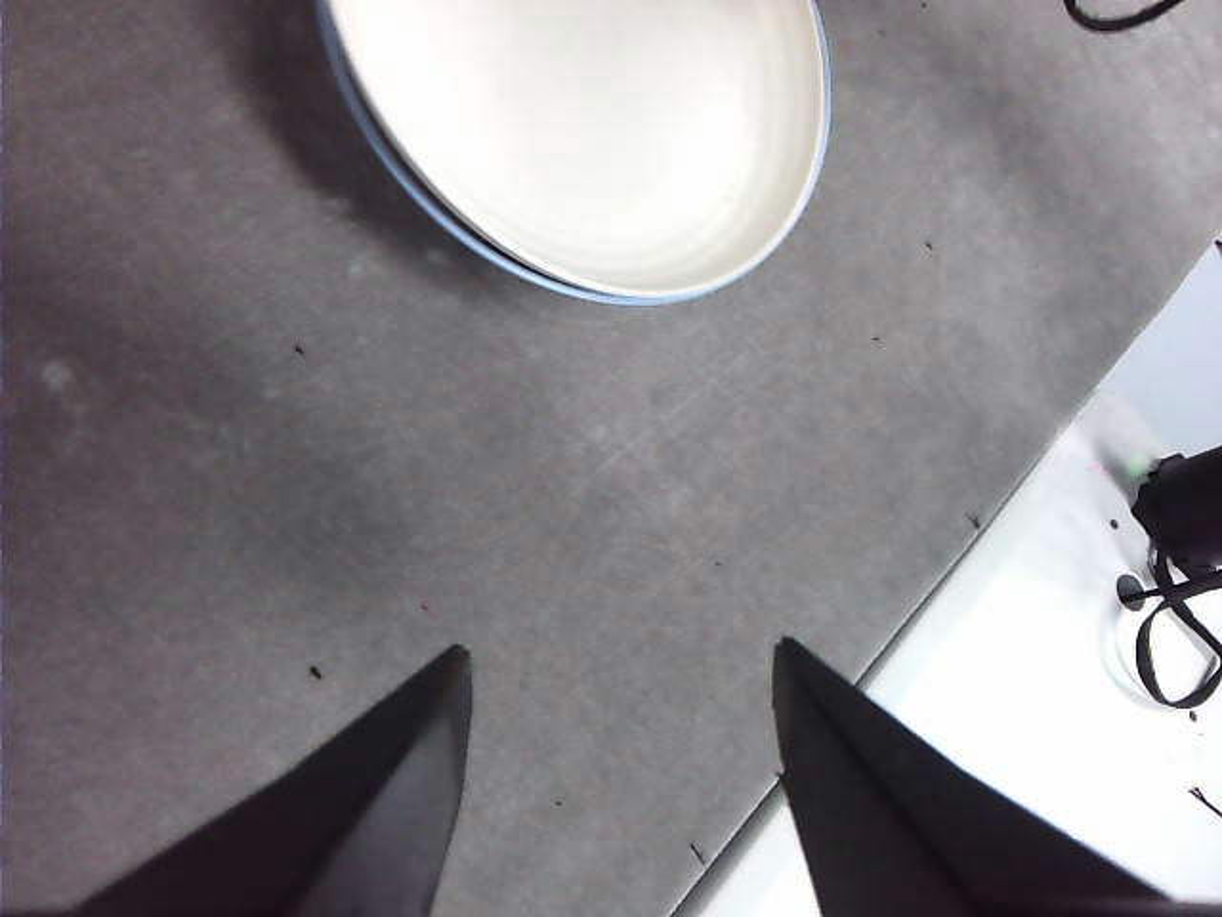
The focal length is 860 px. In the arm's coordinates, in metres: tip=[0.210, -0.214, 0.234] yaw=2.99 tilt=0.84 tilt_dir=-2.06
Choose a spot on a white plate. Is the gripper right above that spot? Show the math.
White plate: pixel (573, 136)
Spot straight below the gripper: (424, 776)
Error right in the image ≈ 0.033 m
Error up in the image ≈ 0.254 m
Image right, in the arm's axes = (cos(yaw), sin(yaw)) = (cos(2.99), sin(2.99)) = (-0.989, 0.151)
Image up, in the arm's axes = (-sin(yaw), cos(yaw)) = (-0.151, -0.989)
Move = error right × image right + error up × image up = 0.033 × (-0.989, 0.151) + 0.254 × (-0.151, -0.989) = (-0.071, -0.246) m
Goal = tip + move = (0.210, -0.214) + (-0.071, -0.246) = (0.139, -0.460) m
Length of the move = √((-0.071)² + (-0.246)²) = 0.256 m
Lined up (within 0.02 m)? 0.256 ≥ 0.02, so no
